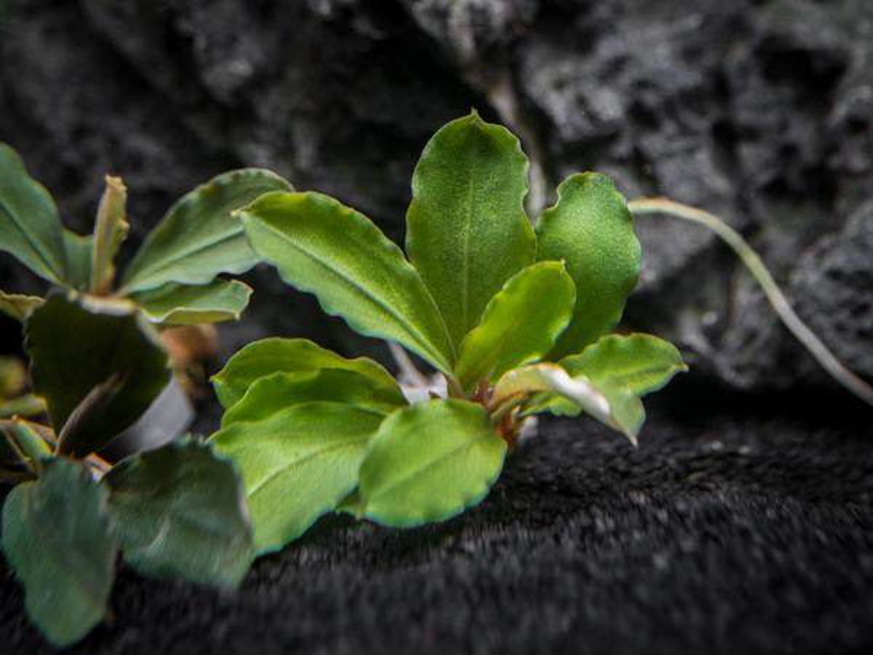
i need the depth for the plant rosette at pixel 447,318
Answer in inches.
4.1
